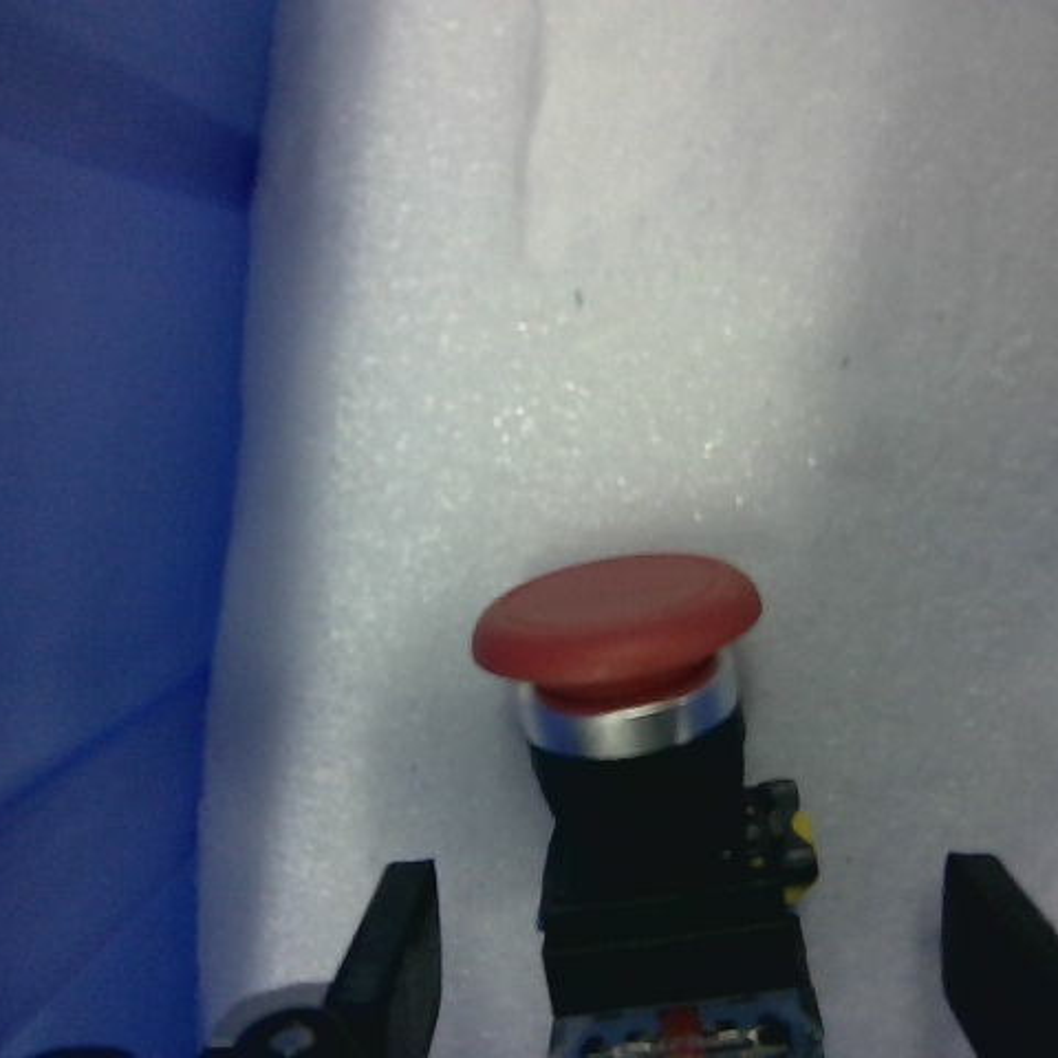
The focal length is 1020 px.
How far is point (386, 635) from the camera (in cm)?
15.8
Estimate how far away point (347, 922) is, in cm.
16.6
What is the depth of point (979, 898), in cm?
13.6
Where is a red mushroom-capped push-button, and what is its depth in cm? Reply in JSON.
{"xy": [611, 633], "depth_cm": 12.6}
